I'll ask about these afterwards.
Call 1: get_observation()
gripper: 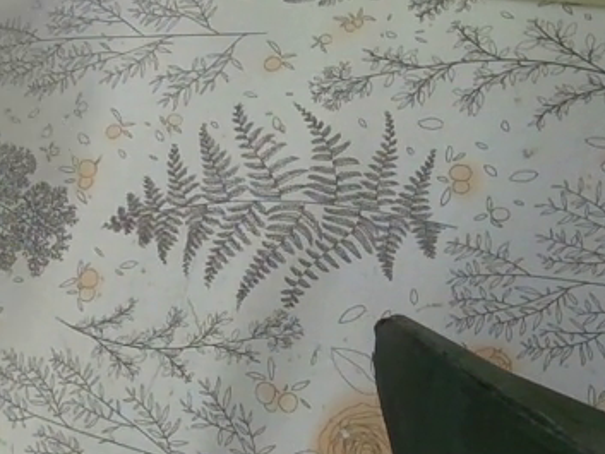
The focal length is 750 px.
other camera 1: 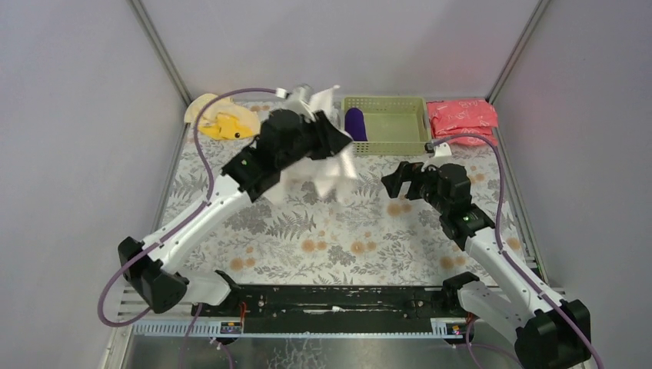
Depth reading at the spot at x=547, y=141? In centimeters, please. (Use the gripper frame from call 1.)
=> roughly 33.1 cm
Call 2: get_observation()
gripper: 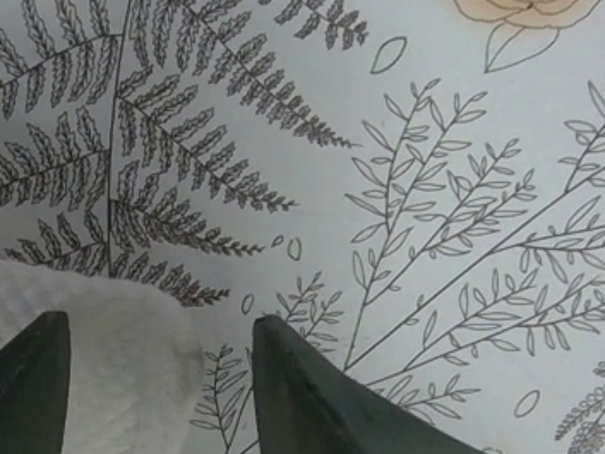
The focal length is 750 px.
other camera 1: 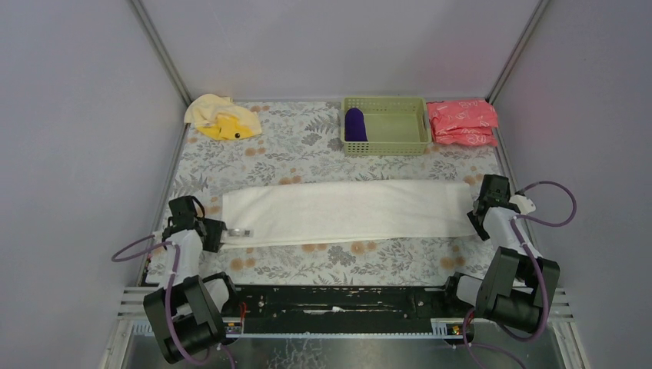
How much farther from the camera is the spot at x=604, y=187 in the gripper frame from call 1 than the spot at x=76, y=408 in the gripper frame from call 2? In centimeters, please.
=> 16.3 cm
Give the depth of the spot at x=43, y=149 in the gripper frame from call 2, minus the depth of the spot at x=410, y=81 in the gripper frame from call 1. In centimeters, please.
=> -19.6 cm
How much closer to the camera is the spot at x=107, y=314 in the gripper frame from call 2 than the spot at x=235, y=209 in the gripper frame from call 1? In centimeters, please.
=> 19.1 cm
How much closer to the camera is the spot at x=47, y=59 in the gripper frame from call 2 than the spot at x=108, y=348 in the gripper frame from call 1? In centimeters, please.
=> 18.8 cm
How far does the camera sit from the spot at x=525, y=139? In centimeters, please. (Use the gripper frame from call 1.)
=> roughly 33.3 cm
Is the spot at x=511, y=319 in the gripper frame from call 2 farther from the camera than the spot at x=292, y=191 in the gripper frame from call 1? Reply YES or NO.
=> NO
